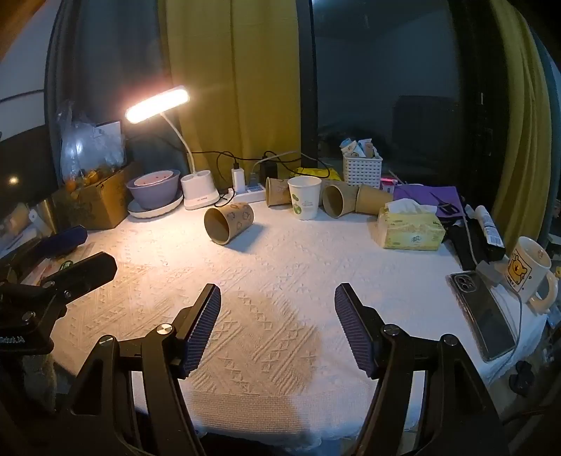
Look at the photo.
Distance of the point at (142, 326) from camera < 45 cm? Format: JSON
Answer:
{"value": true}
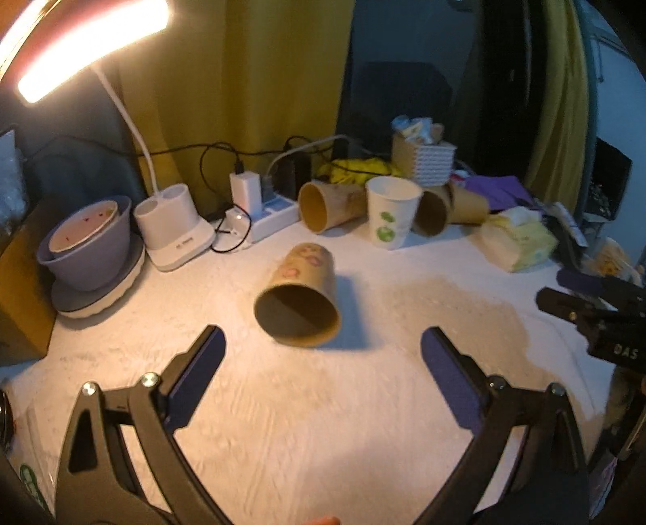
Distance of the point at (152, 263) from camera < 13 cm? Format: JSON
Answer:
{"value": false}
